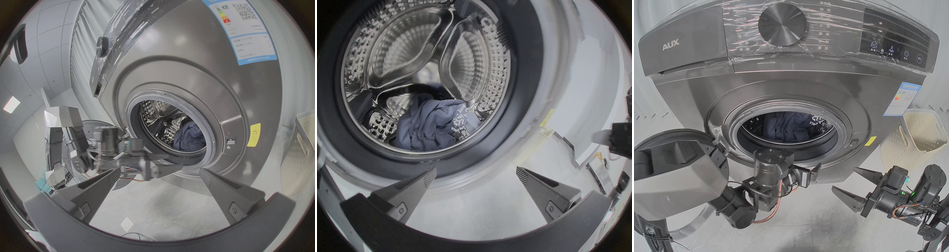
- Is the gap between the camera and pixel (163, 119) smaller than 1.5 m?
A) No B) Yes
- B
- Order pixel (111, 105) and pixel (163, 116) by distance to the camera: which is closest?
A) pixel (163, 116) B) pixel (111, 105)
- B
- what is distance of pixel (177, 160) to the camera
A) 0.175 m B) 0.358 m
- B
- Now determine: pixel (212, 93) or pixel (229, 85), which is farther from the camera?
A) pixel (229, 85) B) pixel (212, 93)
- B
- For this image, determine the depth of pixel (100, 98).
A) 0.346 m B) 0.617 m
- A
